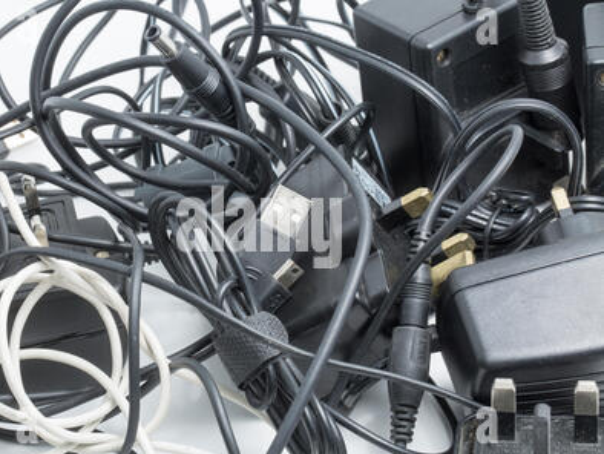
[request] Distance, the electrical plug socket pin at (505, 408) to the black power adapter at (328, 279)? Tell me briefly.
[reply] About 2.7 in, straight-line.
[request] What's the as-the-crow-flies distance from the black plastic casing at (49, 312) to the cable strain relief at (403, 425)? Tell me briefly.
[reply] Close to 4.3 in.
[request] What's the distance to the cable strain relief at (403, 425) from the camera position? Tell me briefly.
[reply] Roughly 18.6 in.
[request] What depth does the camera see the black plastic casing at (49, 312) at? Tell me briefly.
[reply] Looks like 19.5 in.
